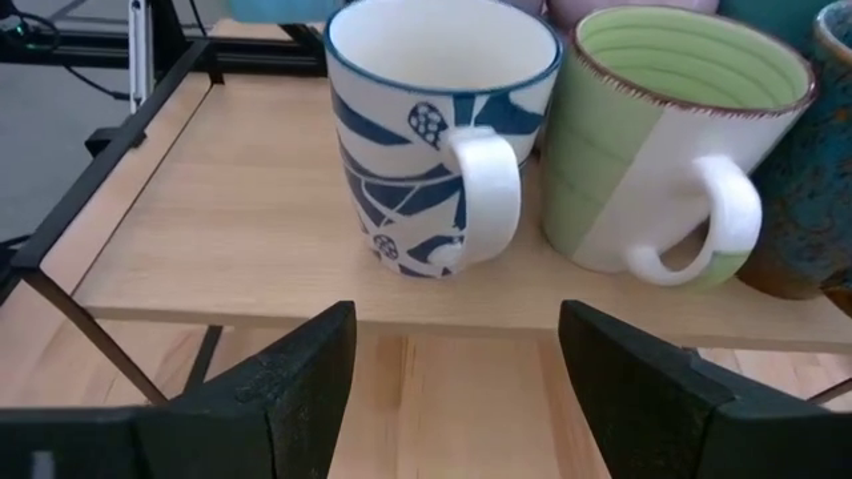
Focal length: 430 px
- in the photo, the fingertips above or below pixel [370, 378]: above
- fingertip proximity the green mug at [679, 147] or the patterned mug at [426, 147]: patterned mug
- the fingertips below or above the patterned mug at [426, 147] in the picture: below
